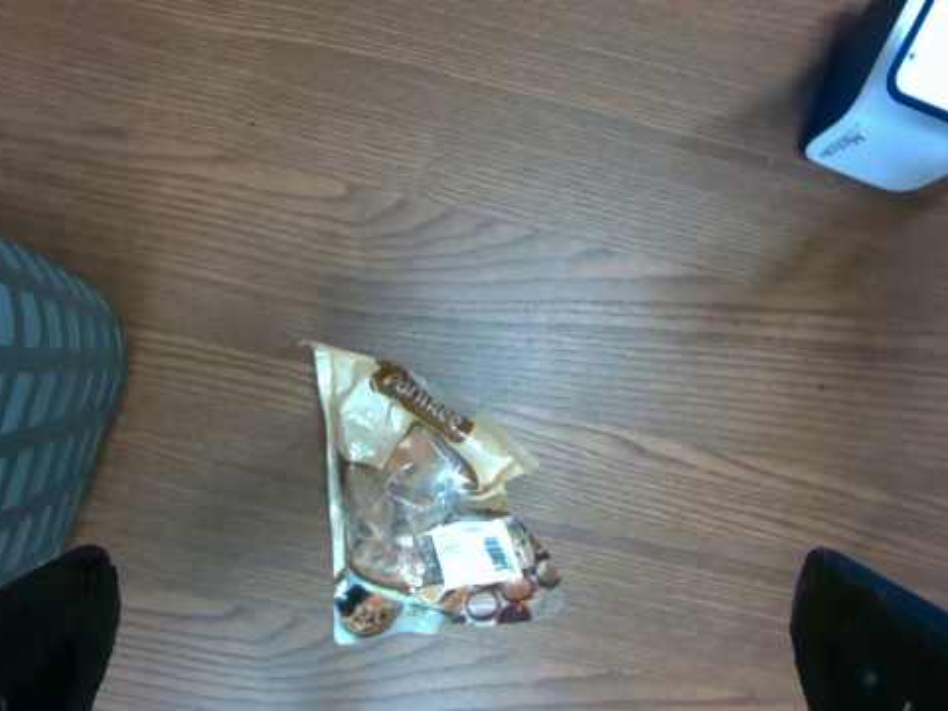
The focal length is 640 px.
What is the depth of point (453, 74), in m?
0.434
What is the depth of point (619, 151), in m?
0.445
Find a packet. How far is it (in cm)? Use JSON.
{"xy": [441, 563], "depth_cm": 42.1}
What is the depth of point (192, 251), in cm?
41.5
